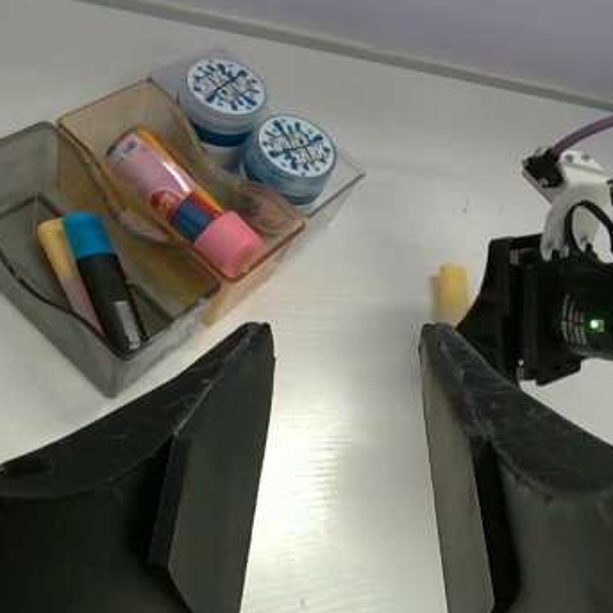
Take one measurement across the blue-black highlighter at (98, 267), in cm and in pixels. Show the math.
Real size ≈ 9.7 cm
Opposite edges: (76, 213), (133, 349)
Size in the image = √((133 - 76)² + (349 - 213)²) = 147 px
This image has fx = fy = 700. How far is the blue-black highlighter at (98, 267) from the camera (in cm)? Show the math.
Distance = focal length · real size / size in the image = 700 · 9.7 / 147 = 46.2 cm
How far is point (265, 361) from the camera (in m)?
0.144
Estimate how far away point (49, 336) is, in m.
0.430
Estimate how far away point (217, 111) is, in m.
0.504
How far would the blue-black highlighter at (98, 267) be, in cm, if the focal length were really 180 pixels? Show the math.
Distance = focal length · real size / size in the image = 180 · 9.7 / 147 = 11.9 cm
